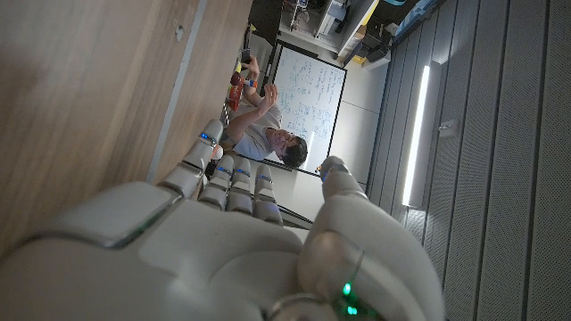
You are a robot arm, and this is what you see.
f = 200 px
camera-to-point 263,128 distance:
1.40m
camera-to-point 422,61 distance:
2.10m
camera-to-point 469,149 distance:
1.41m
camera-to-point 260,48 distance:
2.19m
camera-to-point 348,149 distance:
2.43m
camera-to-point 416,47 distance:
2.27m
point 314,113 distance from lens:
2.14m
